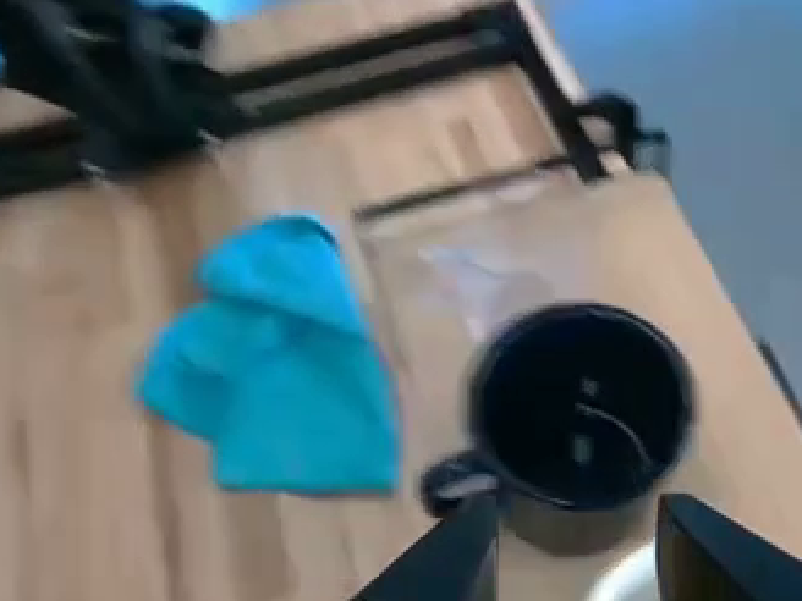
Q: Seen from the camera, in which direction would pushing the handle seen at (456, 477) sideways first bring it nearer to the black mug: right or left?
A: right
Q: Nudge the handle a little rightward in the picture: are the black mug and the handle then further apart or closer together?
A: closer together
